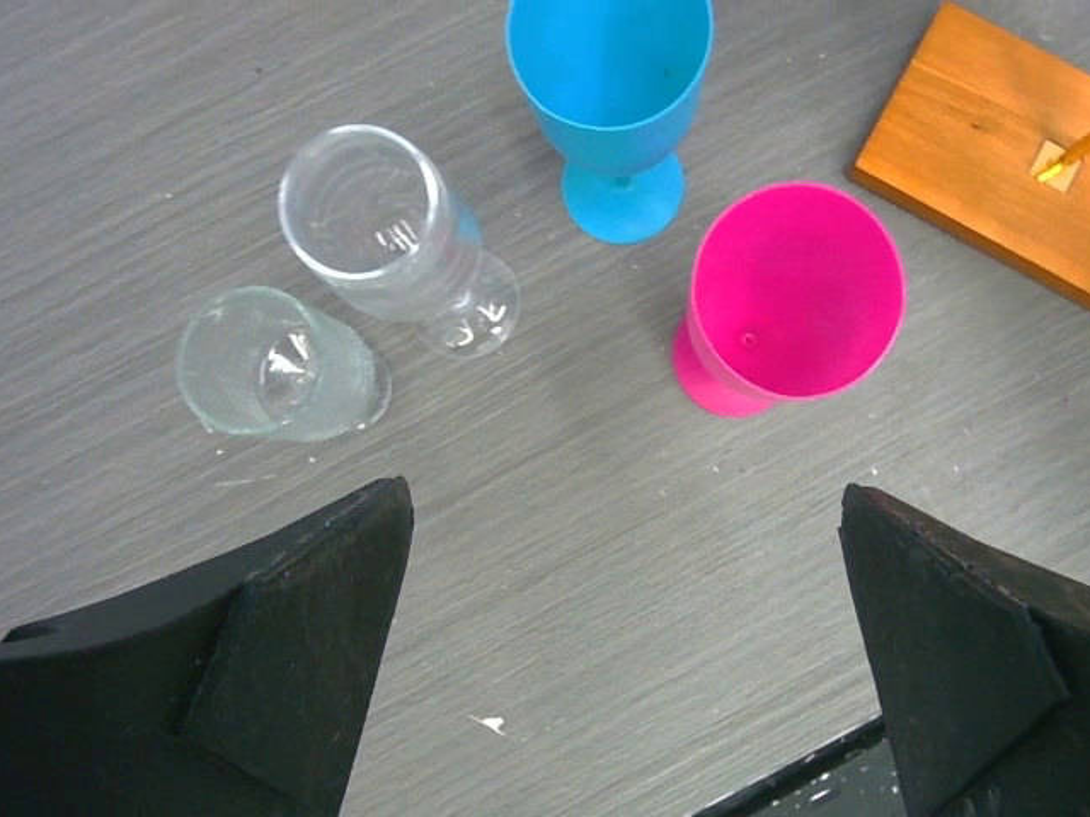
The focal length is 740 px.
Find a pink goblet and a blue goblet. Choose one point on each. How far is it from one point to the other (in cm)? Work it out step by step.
Pink goblet: pixel (792, 298), depth ≈ 36.3 cm
Blue goblet: pixel (608, 85), depth ≈ 37.1 cm
Gap across the image ≈ 14.2 cm
Depth gap = 37.1 - 36.3 = 0.8 cm
Straight-line distance = √(gap across the image² + depth gap²) = √(14.2² + 0.8²) = 14.2 cm
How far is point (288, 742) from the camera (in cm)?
9.8
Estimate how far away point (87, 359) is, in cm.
43.9
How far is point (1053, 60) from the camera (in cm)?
43.8
